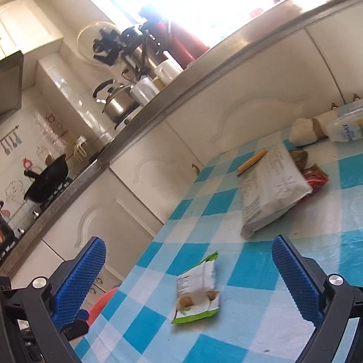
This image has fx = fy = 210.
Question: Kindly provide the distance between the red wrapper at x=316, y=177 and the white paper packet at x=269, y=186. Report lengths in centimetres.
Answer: Straight line: 5.6 centimetres.

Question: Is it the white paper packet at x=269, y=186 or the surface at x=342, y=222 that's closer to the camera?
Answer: The surface at x=342, y=222 is the nearer one.

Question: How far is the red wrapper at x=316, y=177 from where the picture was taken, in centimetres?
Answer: Approximately 19.2 centimetres.

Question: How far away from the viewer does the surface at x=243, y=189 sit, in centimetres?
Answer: It's about 28.9 centimetres away.

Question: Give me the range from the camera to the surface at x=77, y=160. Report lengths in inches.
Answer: Around 46.0 inches.

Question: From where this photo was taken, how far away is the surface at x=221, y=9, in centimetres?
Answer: About 68.6 centimetres.

